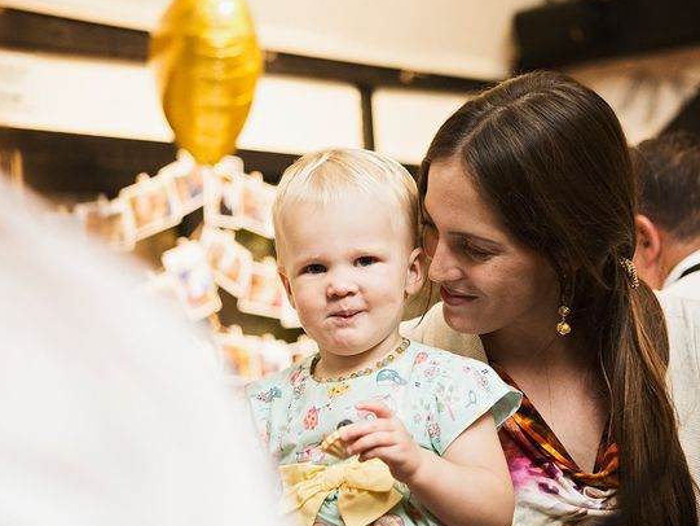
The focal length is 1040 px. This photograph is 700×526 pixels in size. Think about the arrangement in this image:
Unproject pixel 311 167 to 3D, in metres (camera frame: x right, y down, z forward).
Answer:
(-0.07, -0.16, 1.77)

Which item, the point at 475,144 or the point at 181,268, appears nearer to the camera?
the point at 475,144

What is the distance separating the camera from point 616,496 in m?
1.89

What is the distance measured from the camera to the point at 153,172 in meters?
5.44

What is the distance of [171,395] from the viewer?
544 mm

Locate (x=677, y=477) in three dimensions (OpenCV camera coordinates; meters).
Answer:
(0.61, 0.40, 1.94)

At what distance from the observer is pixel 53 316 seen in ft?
1.76

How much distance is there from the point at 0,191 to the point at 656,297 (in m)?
1.80

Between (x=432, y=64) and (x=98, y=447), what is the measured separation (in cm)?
657

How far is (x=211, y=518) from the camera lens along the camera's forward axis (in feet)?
1.75

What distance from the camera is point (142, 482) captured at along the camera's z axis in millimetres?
523

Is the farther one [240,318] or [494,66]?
[494,66]

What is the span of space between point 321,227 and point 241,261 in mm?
4166

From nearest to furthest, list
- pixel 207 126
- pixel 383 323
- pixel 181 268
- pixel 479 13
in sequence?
pixel 383 323, pixel 207 126, pixel 181 268, pixel 479 13

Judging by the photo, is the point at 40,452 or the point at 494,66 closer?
the point at 40,452

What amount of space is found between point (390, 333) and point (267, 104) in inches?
173

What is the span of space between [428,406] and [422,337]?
1.69 ft

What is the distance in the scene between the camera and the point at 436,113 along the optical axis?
7009 millimetres

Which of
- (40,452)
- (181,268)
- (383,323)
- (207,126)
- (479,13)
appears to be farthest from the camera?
(479,13)

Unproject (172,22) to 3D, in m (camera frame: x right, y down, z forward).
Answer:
(-0.76, -1.03, 4.47)

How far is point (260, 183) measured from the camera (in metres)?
5.93

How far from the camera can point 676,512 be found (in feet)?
6.28

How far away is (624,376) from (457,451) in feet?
1.61
